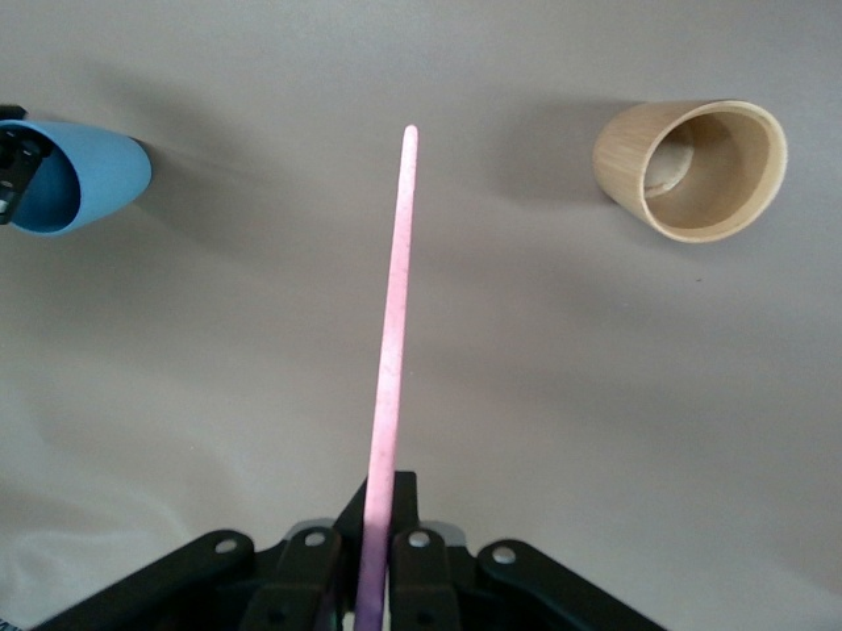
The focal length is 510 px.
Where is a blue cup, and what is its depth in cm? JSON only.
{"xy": [95, 171], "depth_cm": 38.1}
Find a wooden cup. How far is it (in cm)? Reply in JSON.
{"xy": [697, 167], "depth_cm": 38.9}
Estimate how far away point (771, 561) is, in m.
0.560
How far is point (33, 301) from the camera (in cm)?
50.7
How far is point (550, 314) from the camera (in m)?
0.471
